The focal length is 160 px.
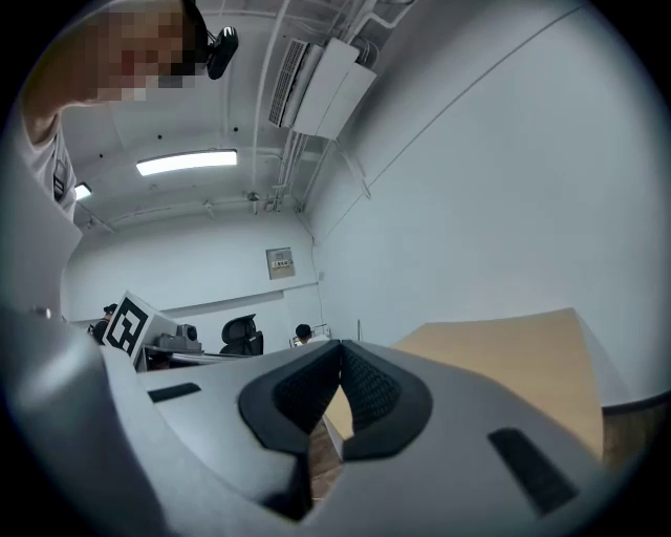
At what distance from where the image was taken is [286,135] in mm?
1727

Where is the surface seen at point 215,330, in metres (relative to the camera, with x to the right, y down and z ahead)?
(-1.938, 1.015, 2.036)

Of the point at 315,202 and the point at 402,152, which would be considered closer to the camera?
the point at 402,152

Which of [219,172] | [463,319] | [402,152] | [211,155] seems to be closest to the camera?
[463,319]

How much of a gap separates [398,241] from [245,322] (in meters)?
1.31

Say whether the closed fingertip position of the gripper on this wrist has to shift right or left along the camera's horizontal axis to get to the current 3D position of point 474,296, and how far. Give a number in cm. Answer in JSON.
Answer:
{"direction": "right", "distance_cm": 84.9}

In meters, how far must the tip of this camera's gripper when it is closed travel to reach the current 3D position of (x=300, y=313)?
2.71

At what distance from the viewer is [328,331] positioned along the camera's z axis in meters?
2.83

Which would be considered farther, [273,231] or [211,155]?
[273,231]

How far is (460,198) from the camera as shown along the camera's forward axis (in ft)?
2.55

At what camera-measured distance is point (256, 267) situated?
8.091 feet

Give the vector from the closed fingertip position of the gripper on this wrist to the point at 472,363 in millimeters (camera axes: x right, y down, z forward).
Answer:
(545, 336, 357)

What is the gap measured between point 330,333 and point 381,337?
57.61 inches

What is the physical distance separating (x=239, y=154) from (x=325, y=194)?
4.382 ft

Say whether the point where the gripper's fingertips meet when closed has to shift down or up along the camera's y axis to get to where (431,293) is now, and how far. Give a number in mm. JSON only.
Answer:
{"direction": "down", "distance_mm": 144}

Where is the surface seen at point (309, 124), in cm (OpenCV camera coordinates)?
(-27.8, -139.1, 122.8)

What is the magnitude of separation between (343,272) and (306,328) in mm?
874

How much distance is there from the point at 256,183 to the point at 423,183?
2.47 meters

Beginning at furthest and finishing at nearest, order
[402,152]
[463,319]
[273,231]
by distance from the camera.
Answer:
1. [273,231]
2. [402,152]
3. [463,319]

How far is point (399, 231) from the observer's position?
1.24 meters

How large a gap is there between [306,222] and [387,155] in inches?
82.53

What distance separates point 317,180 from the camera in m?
2.31

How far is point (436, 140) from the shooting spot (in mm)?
788

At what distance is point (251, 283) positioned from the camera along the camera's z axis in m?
2.38

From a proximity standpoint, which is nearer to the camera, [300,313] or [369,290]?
[369,290]

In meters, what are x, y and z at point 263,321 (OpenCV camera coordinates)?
(-1.220, 0.897, 2.380)

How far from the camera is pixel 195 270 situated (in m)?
2.04
